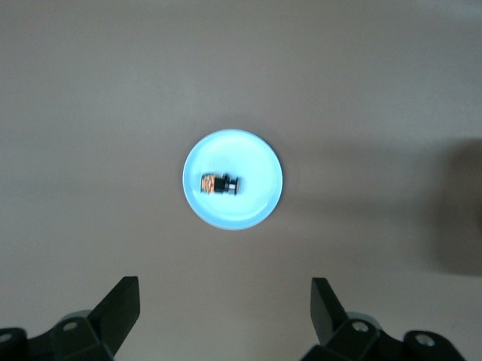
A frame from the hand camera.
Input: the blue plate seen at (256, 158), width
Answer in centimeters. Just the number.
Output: 18.6
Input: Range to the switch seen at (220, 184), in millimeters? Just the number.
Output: 530
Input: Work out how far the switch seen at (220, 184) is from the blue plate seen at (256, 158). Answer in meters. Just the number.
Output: 0.082
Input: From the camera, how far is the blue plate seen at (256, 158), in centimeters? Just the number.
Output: 53.8
